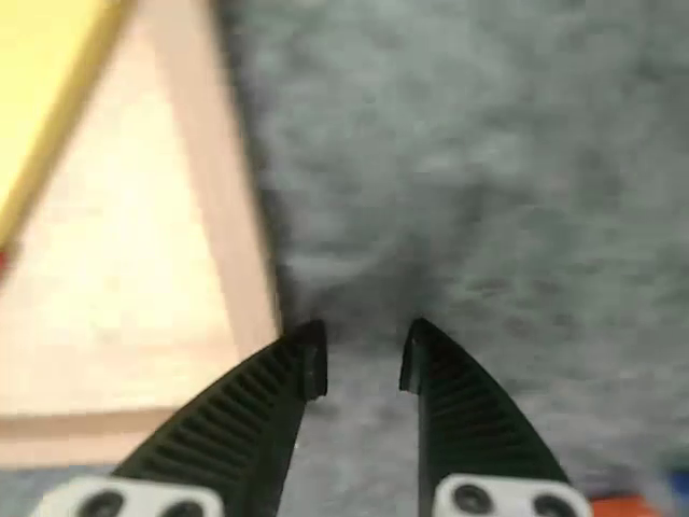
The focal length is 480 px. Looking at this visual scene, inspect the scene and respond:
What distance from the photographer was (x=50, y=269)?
113 mm

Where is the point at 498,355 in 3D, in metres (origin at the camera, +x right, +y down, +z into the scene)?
(0.036, 0.025, 0.124)

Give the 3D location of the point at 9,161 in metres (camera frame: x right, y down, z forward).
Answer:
(-0.073, -0.021, 0.102)

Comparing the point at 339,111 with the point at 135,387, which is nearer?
the point at 339,111

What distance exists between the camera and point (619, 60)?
0.312ft

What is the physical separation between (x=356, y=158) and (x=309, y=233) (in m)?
0.020

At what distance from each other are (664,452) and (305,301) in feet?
0.364

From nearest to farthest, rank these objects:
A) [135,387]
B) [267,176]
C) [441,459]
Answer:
[441,459] < [267,176] < [135,387]

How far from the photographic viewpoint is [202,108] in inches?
3.76

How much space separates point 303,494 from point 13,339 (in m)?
0.090

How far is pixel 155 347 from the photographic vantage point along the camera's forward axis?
12.3 centimetres

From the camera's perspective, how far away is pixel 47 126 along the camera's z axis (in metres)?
0.098

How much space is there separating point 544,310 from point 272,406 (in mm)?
68

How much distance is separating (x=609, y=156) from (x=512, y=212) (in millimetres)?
22

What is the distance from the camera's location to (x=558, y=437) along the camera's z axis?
0.444 ft

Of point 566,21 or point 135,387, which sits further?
point 135,387

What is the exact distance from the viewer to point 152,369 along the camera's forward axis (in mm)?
126

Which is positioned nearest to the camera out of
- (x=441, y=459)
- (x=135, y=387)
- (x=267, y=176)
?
(x=441, y=459)

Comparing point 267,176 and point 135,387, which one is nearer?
point 267,176

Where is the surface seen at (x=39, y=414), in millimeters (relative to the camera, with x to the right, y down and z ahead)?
(-87, 43, 134)

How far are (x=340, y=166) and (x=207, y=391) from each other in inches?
2.11

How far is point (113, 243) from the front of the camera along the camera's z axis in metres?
0.112

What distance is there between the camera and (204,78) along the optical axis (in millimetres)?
93
